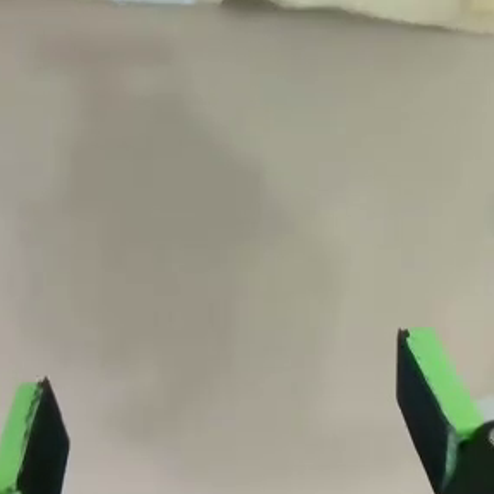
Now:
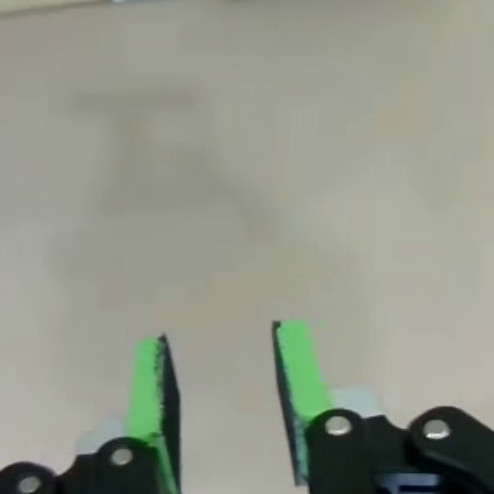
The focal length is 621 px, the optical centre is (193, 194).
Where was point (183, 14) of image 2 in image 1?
[183, 23]
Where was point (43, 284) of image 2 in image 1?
[1, 272]
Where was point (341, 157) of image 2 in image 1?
[317, 191]
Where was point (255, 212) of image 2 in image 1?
[223, 233]
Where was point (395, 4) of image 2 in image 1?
[397, 48]
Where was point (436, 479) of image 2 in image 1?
on the gripper
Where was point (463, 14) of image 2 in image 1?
[463, 69]
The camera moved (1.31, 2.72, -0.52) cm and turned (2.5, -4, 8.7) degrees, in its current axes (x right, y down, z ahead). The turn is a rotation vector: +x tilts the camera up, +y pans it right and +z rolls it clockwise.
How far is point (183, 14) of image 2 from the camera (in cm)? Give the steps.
Same point in image 1: (183, 23)
Lens distortion: too large to triangulate
Estimated depth ≈ 41.1 cm
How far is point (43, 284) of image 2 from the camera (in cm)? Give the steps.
Same point in image 1: (1, 272)
Lens distortion: too large to triangulate
Estimated depth ≈ 44.0 cm
